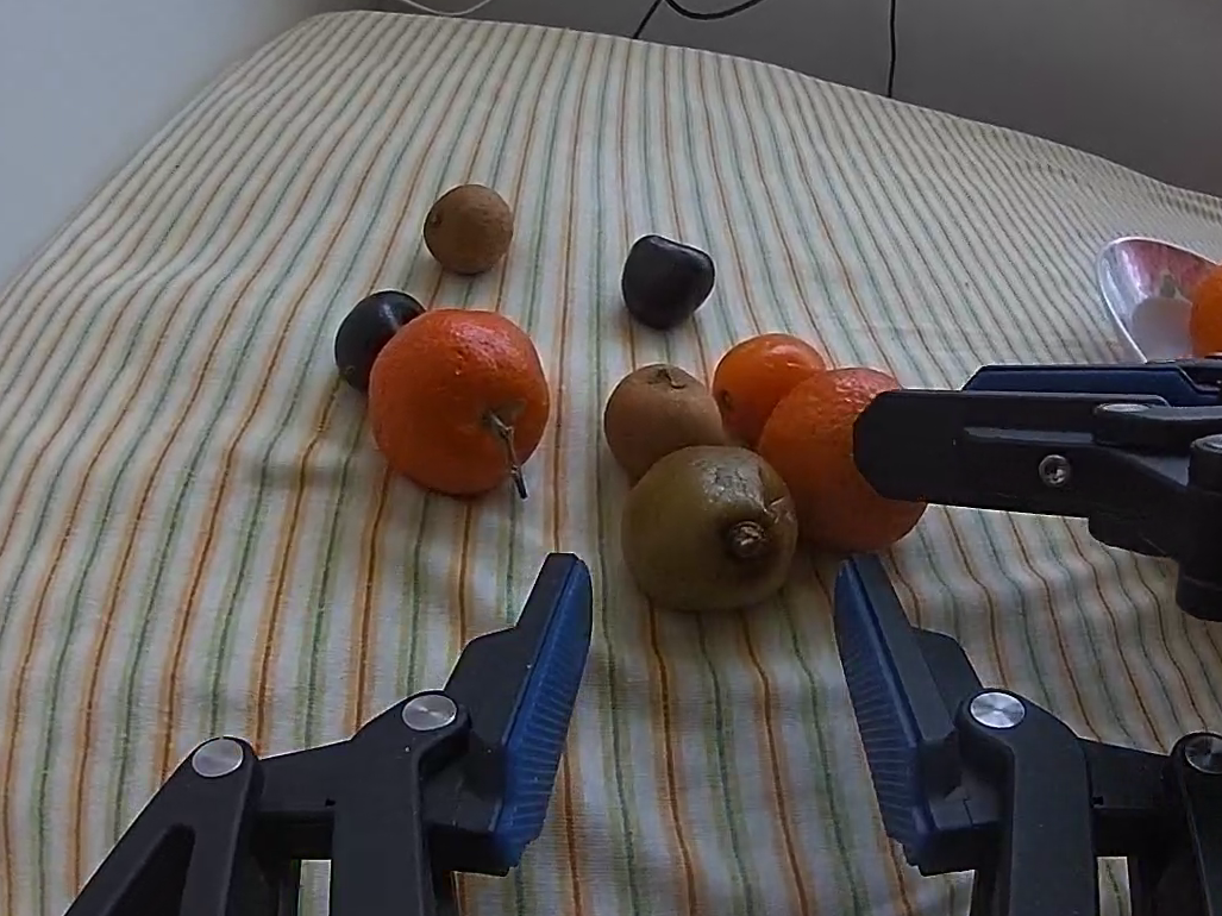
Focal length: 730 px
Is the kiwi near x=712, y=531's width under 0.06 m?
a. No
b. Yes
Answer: b. Yes
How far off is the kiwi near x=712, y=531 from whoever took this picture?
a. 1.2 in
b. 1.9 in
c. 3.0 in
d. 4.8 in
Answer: d. 4.8 in
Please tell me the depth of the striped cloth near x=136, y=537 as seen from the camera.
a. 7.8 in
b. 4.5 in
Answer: b. 4.5 in
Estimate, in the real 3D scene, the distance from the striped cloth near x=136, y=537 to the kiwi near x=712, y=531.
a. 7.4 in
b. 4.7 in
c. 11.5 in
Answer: b. 4.7 in
